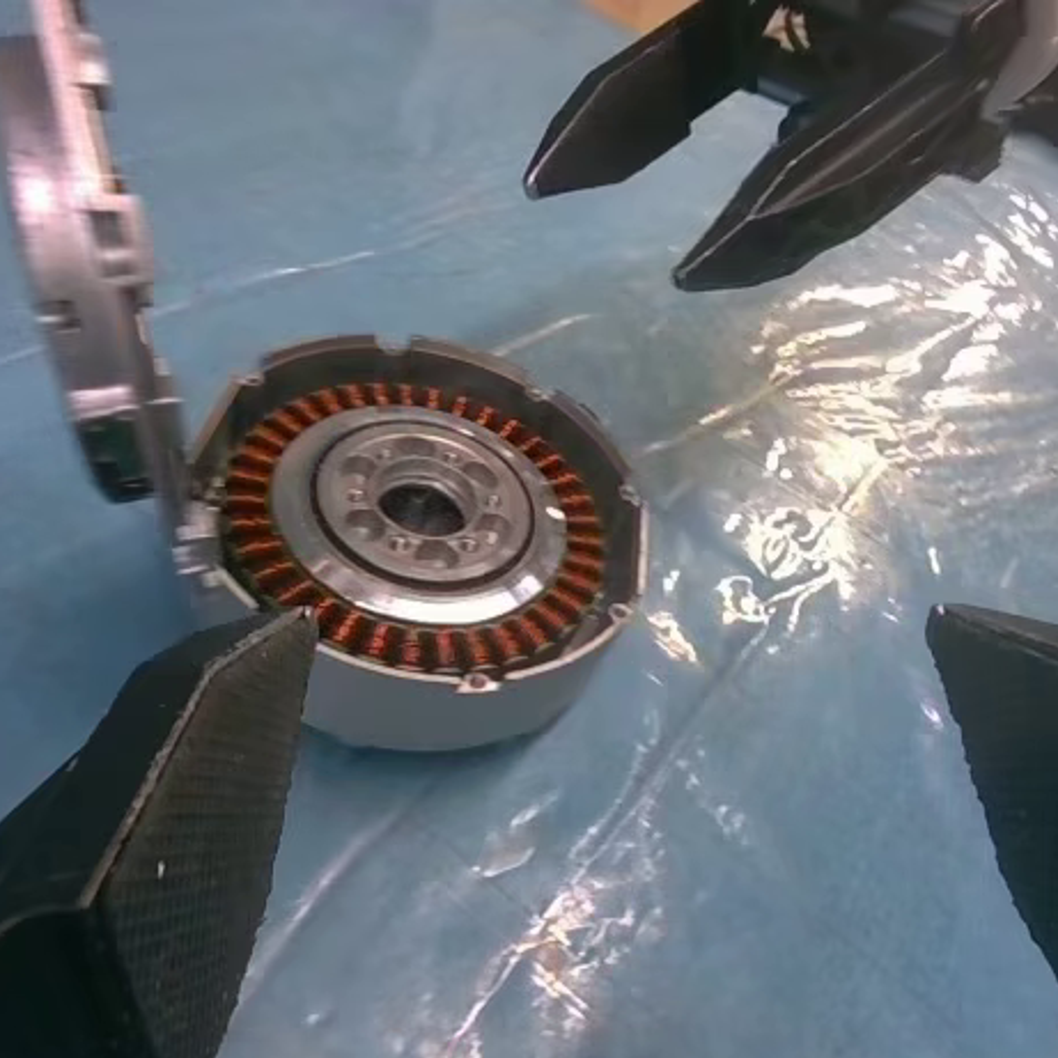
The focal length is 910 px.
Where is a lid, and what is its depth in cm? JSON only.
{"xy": [79, 223], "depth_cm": 9.6}
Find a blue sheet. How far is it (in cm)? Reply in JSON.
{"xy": [721, 889], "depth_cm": 17.2}
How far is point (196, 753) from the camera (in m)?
0.072
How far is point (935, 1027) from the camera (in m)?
0.165
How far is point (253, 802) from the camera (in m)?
0.084
